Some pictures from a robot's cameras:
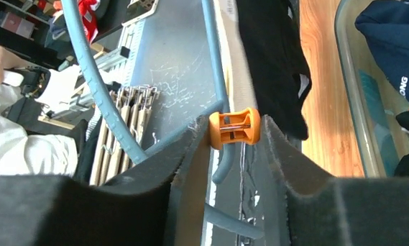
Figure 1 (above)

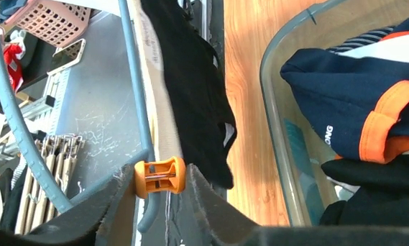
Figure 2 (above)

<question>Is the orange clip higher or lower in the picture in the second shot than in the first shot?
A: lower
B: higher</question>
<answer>A</answer>
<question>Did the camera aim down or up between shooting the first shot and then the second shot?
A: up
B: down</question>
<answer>A</answer>
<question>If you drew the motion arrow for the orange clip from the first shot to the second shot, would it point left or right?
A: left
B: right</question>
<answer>A</answer>
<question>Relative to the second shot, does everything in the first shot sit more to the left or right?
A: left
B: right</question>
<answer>B</answer>
